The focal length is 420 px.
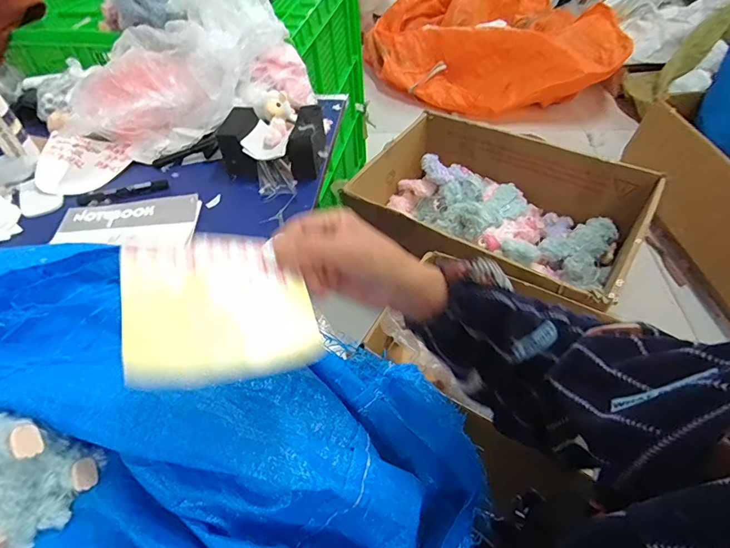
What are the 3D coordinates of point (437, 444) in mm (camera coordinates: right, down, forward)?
(83, 194, 482)

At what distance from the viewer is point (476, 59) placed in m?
1.858

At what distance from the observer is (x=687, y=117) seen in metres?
1.197

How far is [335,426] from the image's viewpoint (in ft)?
1.258

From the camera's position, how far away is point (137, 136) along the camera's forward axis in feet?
2.237

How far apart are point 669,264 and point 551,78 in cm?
88.3

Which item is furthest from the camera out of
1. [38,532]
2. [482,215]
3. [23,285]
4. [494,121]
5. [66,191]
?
[494,121]

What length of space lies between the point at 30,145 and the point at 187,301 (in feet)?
2.167

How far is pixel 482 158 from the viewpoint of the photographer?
4.259ft

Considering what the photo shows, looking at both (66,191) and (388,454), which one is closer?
(388,454)

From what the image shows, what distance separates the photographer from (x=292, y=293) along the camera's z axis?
0.312 meters

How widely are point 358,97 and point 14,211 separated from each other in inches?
39.36

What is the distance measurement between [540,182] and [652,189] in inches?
10.87

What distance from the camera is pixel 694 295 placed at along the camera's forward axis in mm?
1119

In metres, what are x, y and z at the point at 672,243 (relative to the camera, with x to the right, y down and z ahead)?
(0.882, -0.089, 1.210)

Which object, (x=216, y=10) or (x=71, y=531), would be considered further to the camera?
(x=216, y=10)

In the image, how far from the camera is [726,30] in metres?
1.670

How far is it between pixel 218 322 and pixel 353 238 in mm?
114

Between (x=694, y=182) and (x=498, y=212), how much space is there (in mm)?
485

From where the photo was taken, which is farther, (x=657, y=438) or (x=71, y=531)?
(x=71, y=531)

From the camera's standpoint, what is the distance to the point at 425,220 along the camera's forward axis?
1.280 metres

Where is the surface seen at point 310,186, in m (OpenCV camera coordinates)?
(-0.086, -0.139, 0.671)

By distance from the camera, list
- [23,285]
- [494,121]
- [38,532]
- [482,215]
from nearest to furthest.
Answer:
[38,532]
[23,285]
[482,215]
[494,121]
